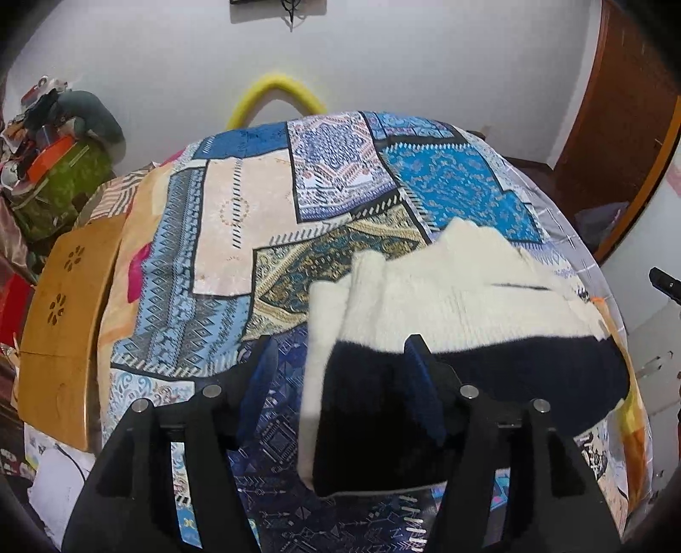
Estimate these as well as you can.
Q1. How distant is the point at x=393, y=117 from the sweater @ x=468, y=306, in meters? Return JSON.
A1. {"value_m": 0.495}

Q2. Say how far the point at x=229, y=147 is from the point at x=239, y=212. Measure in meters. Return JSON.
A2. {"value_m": 0.205}

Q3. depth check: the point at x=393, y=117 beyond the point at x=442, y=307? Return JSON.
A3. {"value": true}

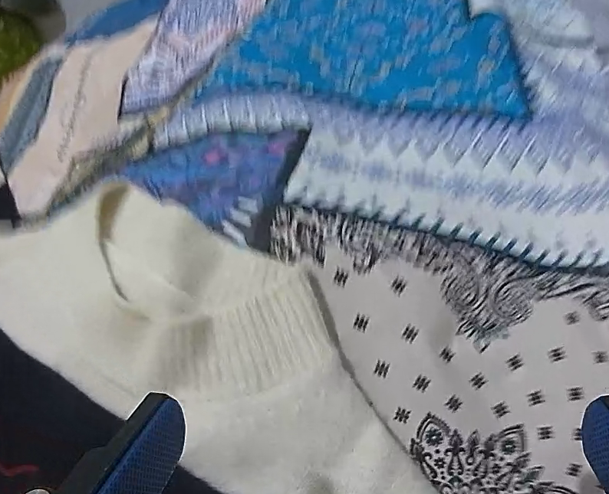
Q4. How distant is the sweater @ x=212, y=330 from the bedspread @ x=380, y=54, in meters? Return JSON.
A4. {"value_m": 0.275}

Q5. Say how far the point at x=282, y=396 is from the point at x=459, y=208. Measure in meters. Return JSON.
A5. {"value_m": 0.141}

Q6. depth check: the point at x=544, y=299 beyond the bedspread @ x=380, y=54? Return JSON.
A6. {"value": false}

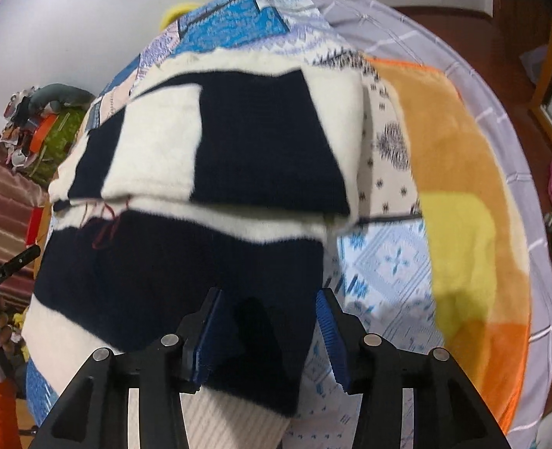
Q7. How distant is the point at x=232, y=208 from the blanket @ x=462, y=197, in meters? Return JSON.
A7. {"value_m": 0.182}

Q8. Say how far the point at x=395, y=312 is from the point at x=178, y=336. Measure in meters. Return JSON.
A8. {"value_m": 0.150}

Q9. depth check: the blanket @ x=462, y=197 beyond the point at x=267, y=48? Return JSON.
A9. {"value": false}

